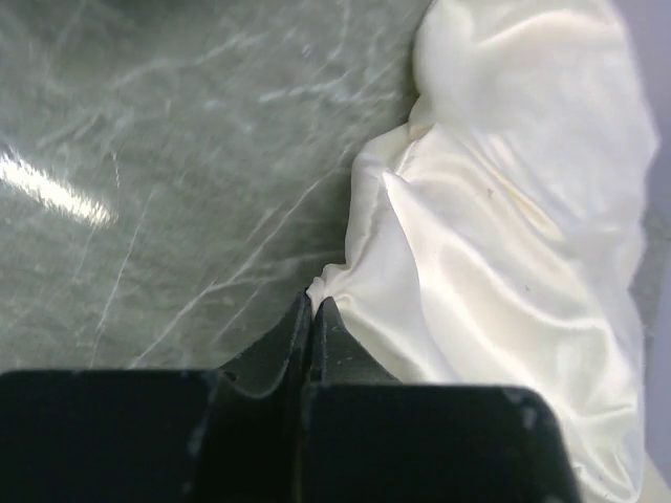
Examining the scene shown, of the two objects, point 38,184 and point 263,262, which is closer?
point 38,184

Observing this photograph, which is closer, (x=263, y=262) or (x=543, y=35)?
(x=263, y=262)

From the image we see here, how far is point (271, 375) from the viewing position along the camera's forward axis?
0.08m

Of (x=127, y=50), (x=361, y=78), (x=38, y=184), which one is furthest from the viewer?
(x=361, y=78)

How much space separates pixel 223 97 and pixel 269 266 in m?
0.13

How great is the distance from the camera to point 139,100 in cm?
26.9

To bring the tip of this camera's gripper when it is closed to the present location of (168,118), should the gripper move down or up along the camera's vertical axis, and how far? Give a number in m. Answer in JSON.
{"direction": "up", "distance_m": 0.110}

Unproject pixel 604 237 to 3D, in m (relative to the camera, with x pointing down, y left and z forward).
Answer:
(-0.018, -0.291, 0.438)

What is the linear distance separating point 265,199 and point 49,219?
14.0 cm

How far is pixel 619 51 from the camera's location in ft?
1.53

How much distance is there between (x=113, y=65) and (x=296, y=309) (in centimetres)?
23.3

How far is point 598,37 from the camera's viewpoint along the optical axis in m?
0.45

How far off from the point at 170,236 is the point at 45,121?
97mm

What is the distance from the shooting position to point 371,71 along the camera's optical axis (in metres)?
0.38

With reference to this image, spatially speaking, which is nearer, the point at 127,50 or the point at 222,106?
the point at 127,50

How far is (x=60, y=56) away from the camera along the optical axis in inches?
9.63

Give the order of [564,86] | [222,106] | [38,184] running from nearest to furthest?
[38,184], [222,106], [564,86]

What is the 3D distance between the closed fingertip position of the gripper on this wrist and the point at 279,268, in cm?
17.5

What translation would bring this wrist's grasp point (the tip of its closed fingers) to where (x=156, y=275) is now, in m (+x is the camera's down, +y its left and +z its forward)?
(-0.004, 0.111, 0.121)

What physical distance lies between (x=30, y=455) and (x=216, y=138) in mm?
291

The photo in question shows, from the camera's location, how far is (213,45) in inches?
11.73

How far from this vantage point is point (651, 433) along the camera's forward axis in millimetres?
683

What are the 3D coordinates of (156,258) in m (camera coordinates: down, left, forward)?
(0.003, 0.117, 0.271)

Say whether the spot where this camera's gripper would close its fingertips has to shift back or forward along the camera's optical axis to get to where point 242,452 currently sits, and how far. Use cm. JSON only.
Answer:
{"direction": "back", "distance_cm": 10.0}

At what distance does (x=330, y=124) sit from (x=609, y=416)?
34.9 centimetres

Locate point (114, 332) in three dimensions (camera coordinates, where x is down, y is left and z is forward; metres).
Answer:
(0.049, 0.137, 0.255)

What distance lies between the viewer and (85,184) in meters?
0.25
